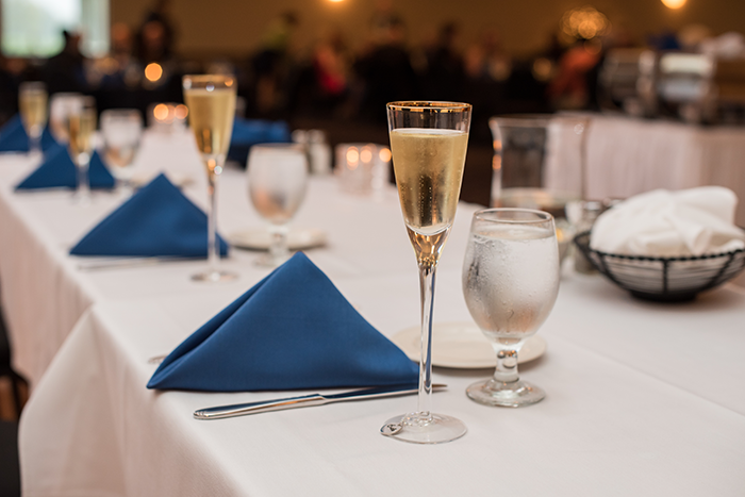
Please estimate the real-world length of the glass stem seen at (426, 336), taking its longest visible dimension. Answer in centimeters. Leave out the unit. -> 11.4
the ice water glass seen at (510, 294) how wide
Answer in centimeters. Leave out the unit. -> 7.0
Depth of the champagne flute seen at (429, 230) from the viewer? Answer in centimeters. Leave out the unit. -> 89.2
